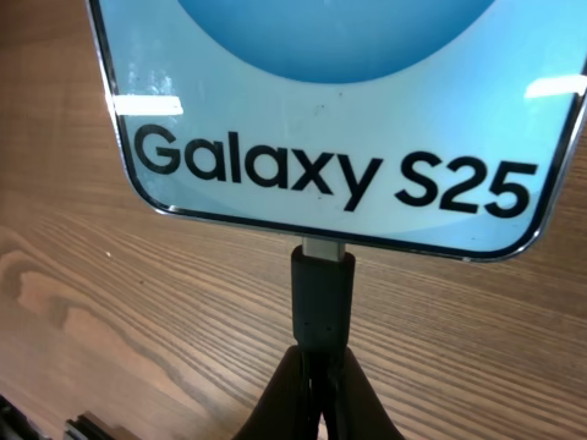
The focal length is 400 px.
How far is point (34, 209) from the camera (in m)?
0.557
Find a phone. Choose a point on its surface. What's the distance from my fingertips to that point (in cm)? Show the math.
Where the fingertips would meet: at (319, 364), depth ≈ 9.5 cm
Phone: at (355, 121), depth ≈ 5.8 cm
Forward = object depth − fingertip depth = 5.8 − 9.5 = -3.7 cm
Right of the fingertips ≈ 0.5 cm
Down from the fingertips ≈ -4.9 cm
Straight-line distance = √(forward² + right² + down²) = √((-3.7)² + 0.5² + (-4.9)²) = 6.2 cm
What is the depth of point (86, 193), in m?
0.496
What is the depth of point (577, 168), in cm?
24.3
